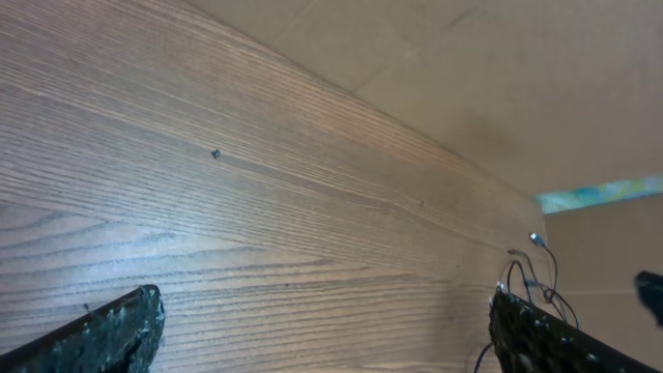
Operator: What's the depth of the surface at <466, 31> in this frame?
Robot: That's 407 millimetres.
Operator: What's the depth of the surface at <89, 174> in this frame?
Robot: That's 277 millimetres.
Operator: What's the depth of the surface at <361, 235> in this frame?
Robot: That's 461 millimetres.
